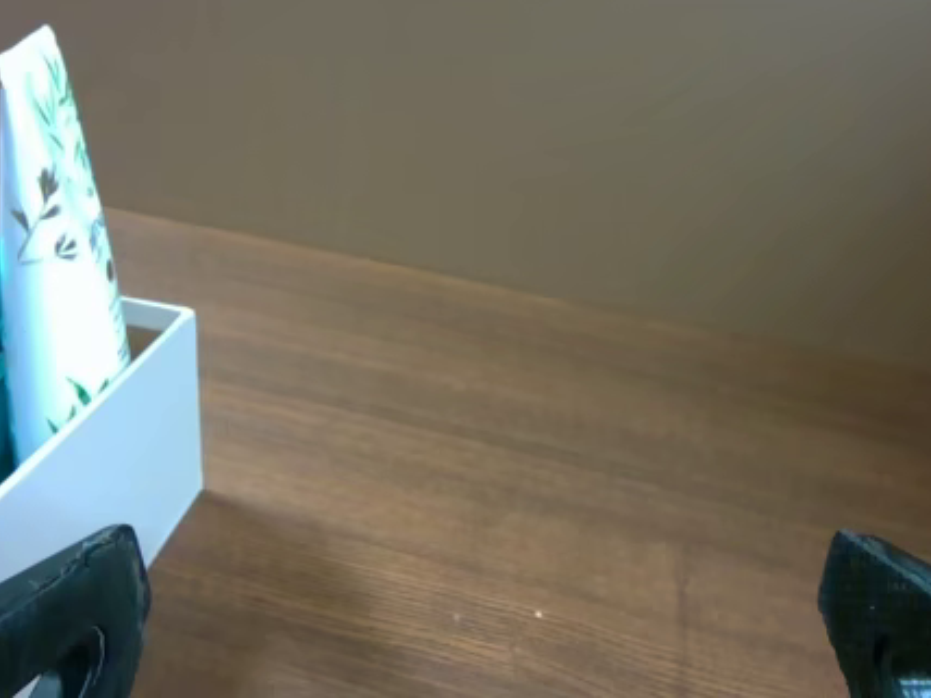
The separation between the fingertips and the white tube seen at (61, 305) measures 0.23 meters.
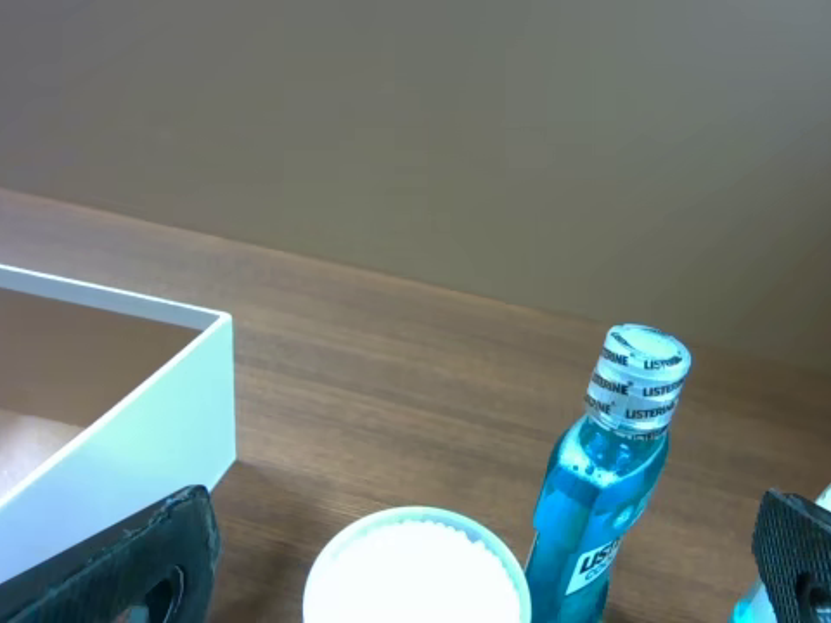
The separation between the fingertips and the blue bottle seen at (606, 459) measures 0.11 meters.
